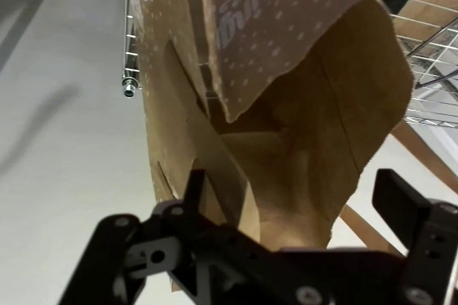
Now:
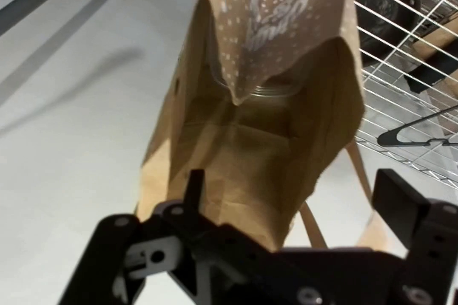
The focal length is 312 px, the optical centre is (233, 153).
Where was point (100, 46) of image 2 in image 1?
[29, 96]
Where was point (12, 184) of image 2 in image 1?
out of view
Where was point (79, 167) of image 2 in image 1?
[51, 241]
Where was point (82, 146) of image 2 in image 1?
[46, 216]
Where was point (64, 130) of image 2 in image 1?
[18, 205]
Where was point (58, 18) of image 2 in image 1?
out of view
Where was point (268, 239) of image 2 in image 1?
hidden
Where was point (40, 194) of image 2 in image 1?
[15, 292]
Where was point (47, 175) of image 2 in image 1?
[16, 265]
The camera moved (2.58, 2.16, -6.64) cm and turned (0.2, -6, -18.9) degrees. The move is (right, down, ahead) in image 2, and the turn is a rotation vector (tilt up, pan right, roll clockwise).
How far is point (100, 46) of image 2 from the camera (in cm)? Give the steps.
Match in image 1: (29, 96)
Lens distortion: small
With the camera's turn undone = (29, 96) rotated by (-0.2, 6, 18.9) degrees = (99, 46)
Shift in x = 99 - 100 = -1 px, too small to triangulate
Depth by eye ~ 76.3 cm
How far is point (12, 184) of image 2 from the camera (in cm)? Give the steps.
Match in image 1: out of view, so can't triangulate
Depth by eye ~ 50.3 cm
